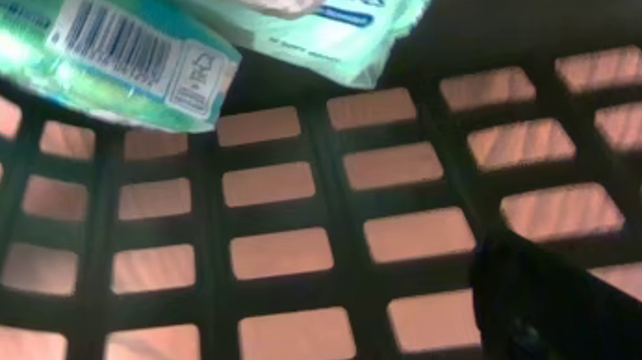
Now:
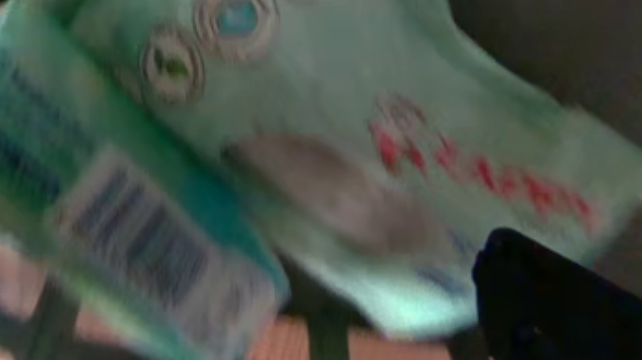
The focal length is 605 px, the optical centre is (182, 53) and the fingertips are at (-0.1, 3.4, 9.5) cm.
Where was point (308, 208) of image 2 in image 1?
out of view
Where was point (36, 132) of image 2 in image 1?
out of view
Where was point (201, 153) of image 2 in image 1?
out of view
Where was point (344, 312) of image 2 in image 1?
[320, 92]
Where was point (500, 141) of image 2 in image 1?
out of view
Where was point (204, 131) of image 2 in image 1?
out of view
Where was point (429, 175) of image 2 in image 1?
out of view
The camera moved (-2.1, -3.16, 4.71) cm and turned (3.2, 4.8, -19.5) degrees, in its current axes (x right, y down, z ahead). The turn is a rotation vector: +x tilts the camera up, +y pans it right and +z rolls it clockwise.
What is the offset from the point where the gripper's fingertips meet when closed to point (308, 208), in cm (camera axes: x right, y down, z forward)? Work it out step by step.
In image 1: out of view, so can't triangulate
Depth ≈ 11.2 cm
Right of the camera = (x - centre x) * depth / focal length = (308 - 182) * 11.2 / 605 = 2.3 cm
Down from the camera = (y - centre y) * depth / focal length = (208 - 53) * 11.2 / 605 = 2.9 cm
Offset = (right, down, depth) - fingertips = (2.3, 2.9, 11.2) - (-0.1, 3.4, 9.5) = (2.4, -0.5, 1.7) cm
Between the fingers? no
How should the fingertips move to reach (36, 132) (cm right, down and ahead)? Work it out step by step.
In image 1: out of view, so can't triangulate
Depth ≈ 9.1 cm
Right of the camera = (x - centre x) * depth / focal length = (36 - 182) * 9.1 / 605 = -2.2 cm
Down from the camera = (y - centre y) * depth / focal length = (132 - 53) * 9.1 / 605 = 1.2 cm
Offset = (right, down, depth) - fingertips = (-2.2, 1.2, 9.1) - (-0.1, 3.4, 9.5) = (-2.1, -2.2, -0.4) cm
Between the fingers? no
